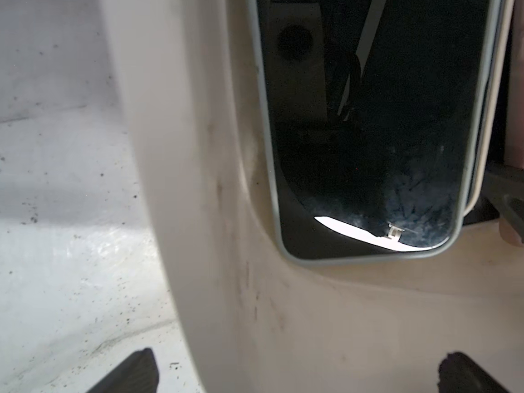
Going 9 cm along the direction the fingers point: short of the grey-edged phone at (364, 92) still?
no

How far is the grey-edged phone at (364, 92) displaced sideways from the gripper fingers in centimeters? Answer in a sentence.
Lining my fingers up with the grey-edged phone at (364, 92) takes a sideways move of 2.1 cm to the right.

